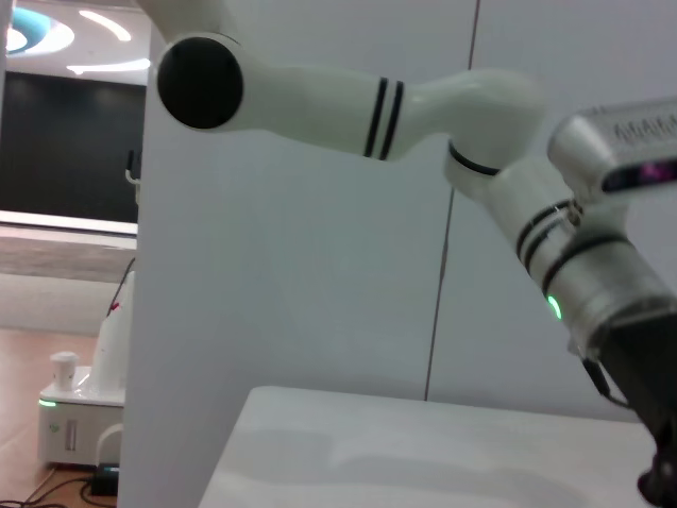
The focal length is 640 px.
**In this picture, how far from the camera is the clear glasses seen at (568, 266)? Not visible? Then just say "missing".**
missing

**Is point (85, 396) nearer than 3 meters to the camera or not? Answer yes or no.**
Yes

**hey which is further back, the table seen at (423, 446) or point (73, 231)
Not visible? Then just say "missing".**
Point (73, 231)

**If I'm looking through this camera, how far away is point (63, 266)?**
3.82 meters

